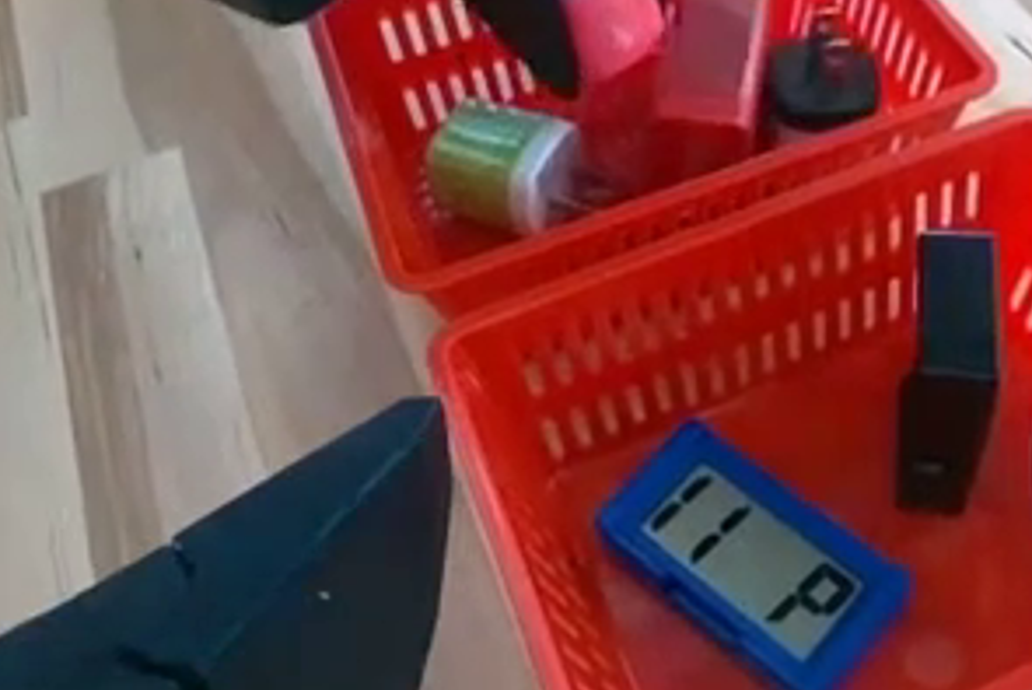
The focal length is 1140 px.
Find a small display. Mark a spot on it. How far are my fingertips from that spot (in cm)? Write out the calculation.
Where the fingertips would meet: pixel (767, 431), depth ≈ 10.9 cm
Small display: pixel (764, 572), depth ≈ 24.3 cm
Ahead = object depth - fingertip depth = 24.3 - 10.9 = 13.4 cm
Right of the fingertips ≈ 1.2 cm
Down from the fingertips ≈ 5.3 cm
Straight-line distance = sqrt(ahead^2 + right^2 + down^2) = sqrt(13.4^2 + 1.2^2 + 5.3^2) = 14.5 cm
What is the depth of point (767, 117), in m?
0.303
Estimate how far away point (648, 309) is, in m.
0.253
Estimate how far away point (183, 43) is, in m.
0.394
